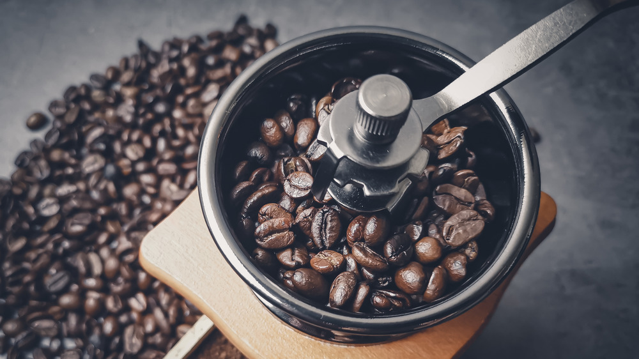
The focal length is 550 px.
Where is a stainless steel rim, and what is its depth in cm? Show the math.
Pixel: (361, 320)
Edge pixels: (200, 156), (530, 236)
Span in the image = √((530 - 200)² + (236 - 156)²) = 340 px
True span ≈ 9.2 cm
Distance from the camera = focal length × true span / span in the image = 550 × 9.2 / 340 = 14.9 cm
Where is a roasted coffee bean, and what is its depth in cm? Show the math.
Pixel: (326, 227)
Edge pixels: (323, 248), (328, 207)
Span in the image = √((328 - 323)² + (248 - 207)²) = 41 px
True span ≈ 1.3 cm
Distance from the camera = focal length × true span / span in the image = 550 × 1.3 / 41 = 17.4 cm
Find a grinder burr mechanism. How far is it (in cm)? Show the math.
Pixel: (371, 147)
Edge pixels: (354, 210), (392, 76)
Span in the image = √((392 - 354)² + (210 - 76)²) = 139 px
True span ≈ 3.8 cm
Distance from the camera = focal length × true span / span in the image = 550 × 3.8 / 139 = 15.0 cm
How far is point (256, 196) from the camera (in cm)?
16.9
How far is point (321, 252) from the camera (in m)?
0.17
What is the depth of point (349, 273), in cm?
16.7
